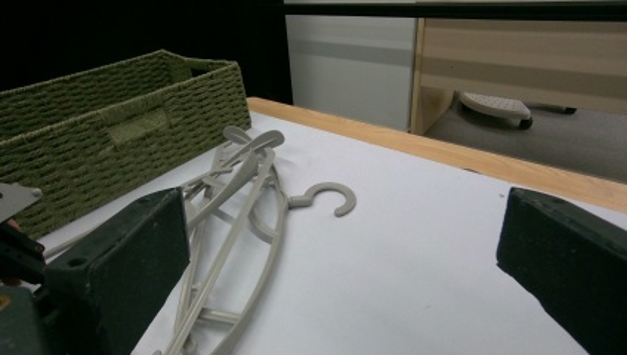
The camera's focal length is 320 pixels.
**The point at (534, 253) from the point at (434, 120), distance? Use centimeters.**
188.6cm

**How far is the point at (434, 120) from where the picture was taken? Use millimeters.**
1822mm.

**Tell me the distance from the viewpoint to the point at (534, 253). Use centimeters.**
It's about 7.9cm away.

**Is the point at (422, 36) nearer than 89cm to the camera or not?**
no

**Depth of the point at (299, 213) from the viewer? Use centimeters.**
Roughly 38.9cm from the viewpoint.

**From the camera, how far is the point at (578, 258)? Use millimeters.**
67mm.

